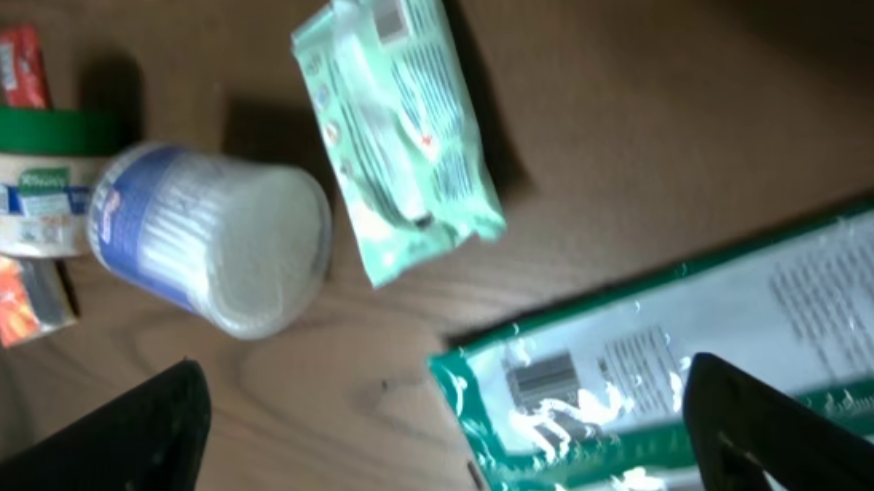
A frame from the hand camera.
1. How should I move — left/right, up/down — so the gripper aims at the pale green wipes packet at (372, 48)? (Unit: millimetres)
left by 29 millimeters, up by 44 millimeters
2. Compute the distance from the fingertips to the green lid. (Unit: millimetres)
292 millimeters
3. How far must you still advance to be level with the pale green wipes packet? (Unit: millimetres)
160 millimeters
